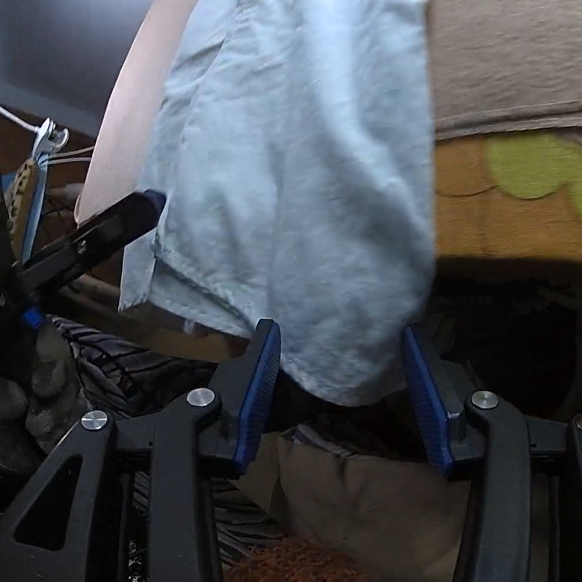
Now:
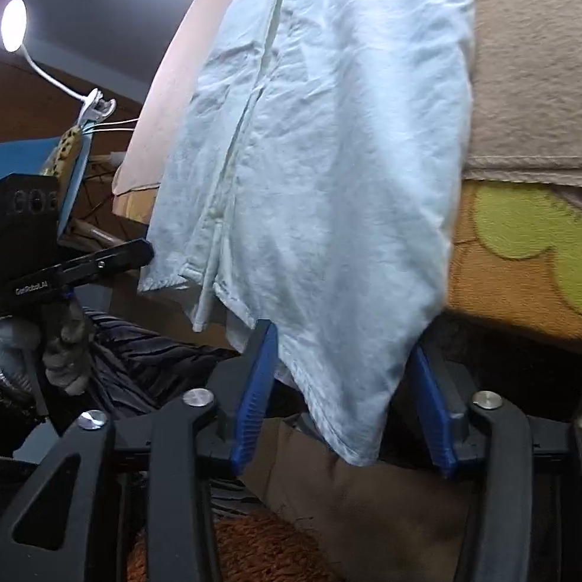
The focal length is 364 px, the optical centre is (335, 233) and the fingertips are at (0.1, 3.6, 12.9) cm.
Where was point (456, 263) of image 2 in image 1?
[476, 213]
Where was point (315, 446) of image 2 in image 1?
[319, 456]
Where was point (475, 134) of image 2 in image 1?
[473, 93]
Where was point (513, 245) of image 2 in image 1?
[532, 185]
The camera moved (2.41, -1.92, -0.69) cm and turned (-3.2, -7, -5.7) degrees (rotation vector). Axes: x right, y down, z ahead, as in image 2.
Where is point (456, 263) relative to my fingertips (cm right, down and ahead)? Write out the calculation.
Same point in image 1: (476, 213)
Lens distortion: small
With the camera's turn undone = (476, 213) rotated by (3.2, 7, 5.7) degrees = (533, 208)
Disparity in x = 533 - 456 = 77 px
Pixels from centre = 533 - 335 = 198 px
Depth = (focal length * move right - pixels from centre * move ahead) / disparity = (364 * 2.41 - 198 * (-0.69)) / 77 = (877.24 - (-136.62)) / 77 = 1013.86 / 77 = 13.2 cm
Right of the camera = (x - centre x) * depth / focal length = (456 - 335) * 13.2 / 364 = 4.4 cm
Down from the camera = (y - centre y) * depth / focal length = (263 - 233) * 13.2 / 364 = 1.1 cm
Offset = (right, down, depth) - fingertips = (4.4, 1.1, 13.2) - (0.1, 3.6, 12.9) = (4.3, -2.5, 0.3) cm
Between the fingers? no
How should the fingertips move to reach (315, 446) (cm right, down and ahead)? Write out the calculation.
Same point in image 1: (319, 456)
Lens distortion: too large to triangulate
Depth by eye ~ 32.4 cm
Right of the camera ~ -2.0 cm
Down from the camera ~ 21.7 cm
Offset = (right, down, depth) - fingertips = (-2.0, 21.7, 32.4) - (0.1, 3.6, 12.9) = (-2.1, 18.1, 19.5) cm
Between the fingers? no
